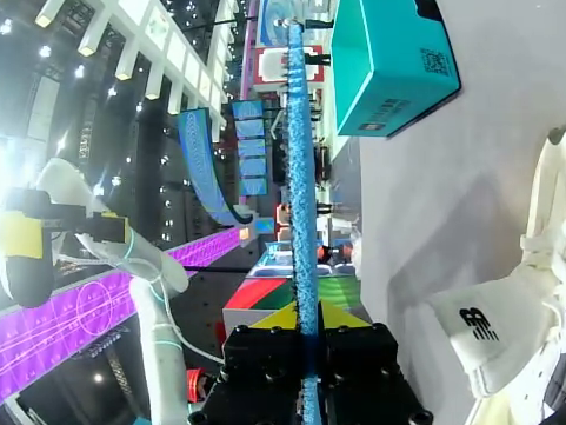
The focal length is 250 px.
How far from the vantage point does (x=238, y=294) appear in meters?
5.648

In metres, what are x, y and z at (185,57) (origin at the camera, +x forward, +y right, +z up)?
(6.661, -3.380, 5.076)

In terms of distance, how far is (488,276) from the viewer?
0.229m

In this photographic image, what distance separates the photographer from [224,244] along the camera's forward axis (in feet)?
26.623

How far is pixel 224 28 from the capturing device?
23.515 feet

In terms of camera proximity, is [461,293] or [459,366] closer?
[461,293]

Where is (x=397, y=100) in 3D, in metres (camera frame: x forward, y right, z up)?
(0.348, 0.182, 0.184)

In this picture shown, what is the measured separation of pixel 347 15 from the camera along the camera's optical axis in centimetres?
44.8

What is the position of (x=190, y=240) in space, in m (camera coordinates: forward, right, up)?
(8.234, -3.243, -0.966)

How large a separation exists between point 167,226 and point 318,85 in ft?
21.182

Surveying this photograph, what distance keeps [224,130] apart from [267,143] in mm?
1614

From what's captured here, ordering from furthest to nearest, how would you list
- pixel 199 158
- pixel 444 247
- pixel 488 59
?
pixel 199 158 → pixel 444 247 → pixel 488 59

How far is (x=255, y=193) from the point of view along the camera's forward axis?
7.869m

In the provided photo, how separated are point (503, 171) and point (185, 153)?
8203 millimetres

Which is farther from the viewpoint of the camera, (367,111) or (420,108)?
(367,111)

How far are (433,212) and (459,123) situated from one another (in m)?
0.171

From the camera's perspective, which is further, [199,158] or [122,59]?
[199,158]

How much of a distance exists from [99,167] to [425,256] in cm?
632.6

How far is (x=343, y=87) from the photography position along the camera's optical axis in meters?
0.599

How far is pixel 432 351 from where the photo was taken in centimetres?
35.2

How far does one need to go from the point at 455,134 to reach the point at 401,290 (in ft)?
1.291

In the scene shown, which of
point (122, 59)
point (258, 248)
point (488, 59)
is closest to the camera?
point (488, 59)

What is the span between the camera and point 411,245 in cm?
48.9
